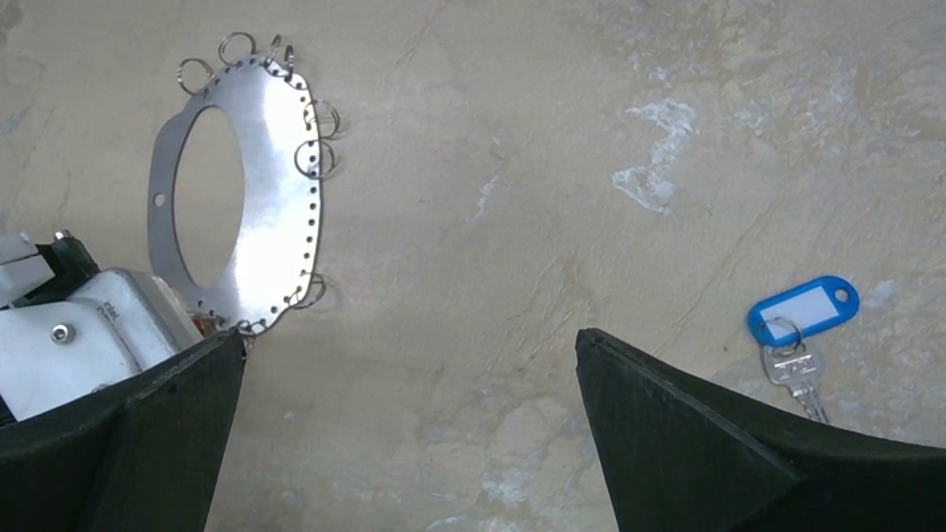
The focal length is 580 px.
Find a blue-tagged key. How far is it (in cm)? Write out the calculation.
Position in the image: (814, 307)
Endpoints: (752, 332), (855, 290)
Size in pixels = √((855 − 752)² + (332 − 290)²) = 111 px
Real size ≈ 5.0 cm
Distance = focal length × real size / size in pixels = 580 × 5.0 / 111 = 26.1 cm
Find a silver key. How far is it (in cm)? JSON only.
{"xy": [794, 362], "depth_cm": 26.3}
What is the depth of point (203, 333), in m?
0.34
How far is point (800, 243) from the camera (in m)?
0.27
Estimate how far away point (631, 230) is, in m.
0.29
